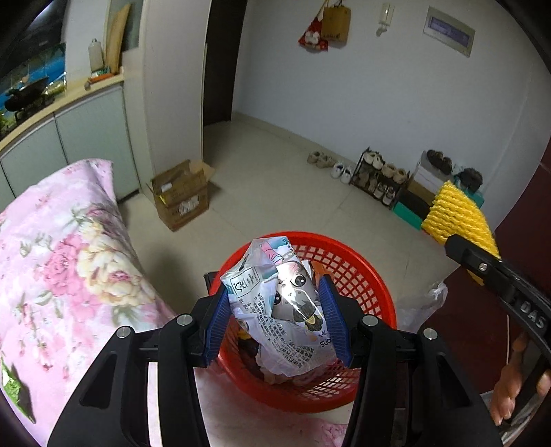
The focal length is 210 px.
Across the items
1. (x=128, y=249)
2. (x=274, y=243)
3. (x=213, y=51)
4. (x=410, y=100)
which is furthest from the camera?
(x=213, y=51)

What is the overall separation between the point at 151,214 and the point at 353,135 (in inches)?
64.14

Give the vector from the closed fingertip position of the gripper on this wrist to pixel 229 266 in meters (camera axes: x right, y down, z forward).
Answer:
(-0.046, 0.004, 0.082)

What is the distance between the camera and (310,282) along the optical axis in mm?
106

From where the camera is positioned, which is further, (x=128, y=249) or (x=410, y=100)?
(x=410, y=100)

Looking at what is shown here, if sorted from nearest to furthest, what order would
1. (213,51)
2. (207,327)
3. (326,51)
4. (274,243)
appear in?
1. (207,327)
2. (274,243)
3. (326,51)
4. (213,51)

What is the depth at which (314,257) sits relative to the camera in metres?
0.28

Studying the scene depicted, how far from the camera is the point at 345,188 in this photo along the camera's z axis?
155.1 centimetres

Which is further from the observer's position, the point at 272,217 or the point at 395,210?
the point at 395,210

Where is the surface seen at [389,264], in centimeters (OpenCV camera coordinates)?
(68.2, 21.3, 112.8)

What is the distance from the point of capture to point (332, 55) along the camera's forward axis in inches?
48.37

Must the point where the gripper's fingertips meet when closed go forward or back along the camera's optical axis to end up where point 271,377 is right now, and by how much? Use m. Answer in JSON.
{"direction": "forward", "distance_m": 0.099}

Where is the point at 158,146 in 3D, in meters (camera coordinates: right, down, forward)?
(-0.543, -0.382, 0.828)

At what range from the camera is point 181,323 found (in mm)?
71

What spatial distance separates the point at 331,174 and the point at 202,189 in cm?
105.0

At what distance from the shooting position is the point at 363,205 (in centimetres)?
145.5

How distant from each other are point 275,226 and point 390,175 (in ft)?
3.06

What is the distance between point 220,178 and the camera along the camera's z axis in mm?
1380

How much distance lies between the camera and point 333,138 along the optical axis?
5.634 ft

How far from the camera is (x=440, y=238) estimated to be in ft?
0.41

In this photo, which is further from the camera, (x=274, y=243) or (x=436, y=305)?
(x=436, y=305)

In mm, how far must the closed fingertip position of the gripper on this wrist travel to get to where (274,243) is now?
29

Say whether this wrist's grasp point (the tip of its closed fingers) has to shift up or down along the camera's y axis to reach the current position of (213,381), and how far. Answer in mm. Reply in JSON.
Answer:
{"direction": "down", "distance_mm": 93}

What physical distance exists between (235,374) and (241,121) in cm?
241.3

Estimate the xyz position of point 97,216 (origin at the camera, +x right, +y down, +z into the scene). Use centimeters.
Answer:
(-23.4, -1.7, 20.8)

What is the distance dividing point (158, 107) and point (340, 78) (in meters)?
1.39

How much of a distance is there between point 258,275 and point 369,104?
1758 millimetres
